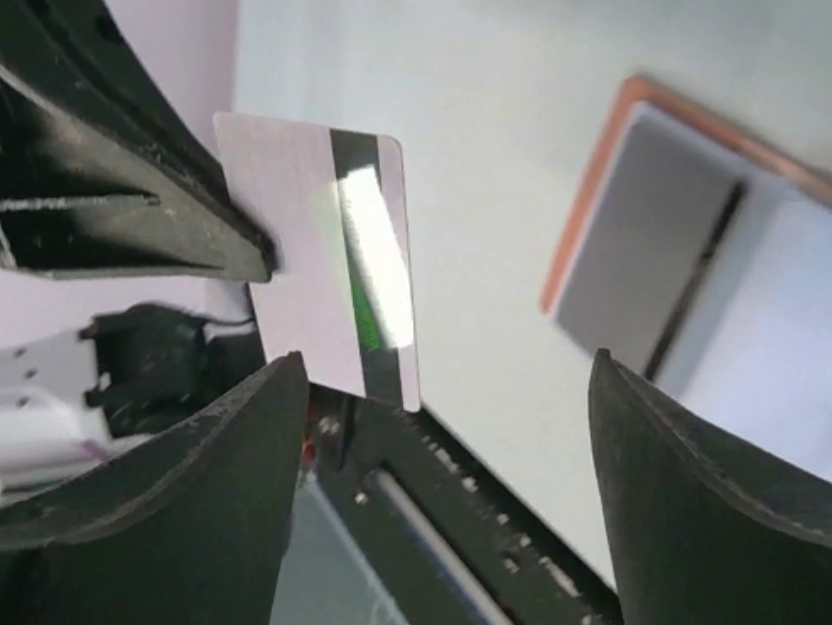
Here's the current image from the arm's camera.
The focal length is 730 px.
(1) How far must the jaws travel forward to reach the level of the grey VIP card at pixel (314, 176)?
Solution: 0.052 m ahead.
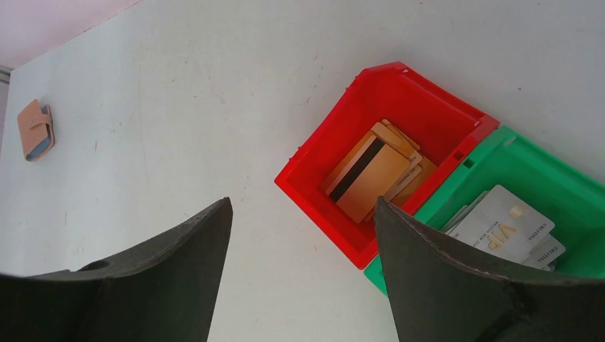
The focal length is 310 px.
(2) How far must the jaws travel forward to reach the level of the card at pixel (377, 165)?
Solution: 0.133 m ahead.
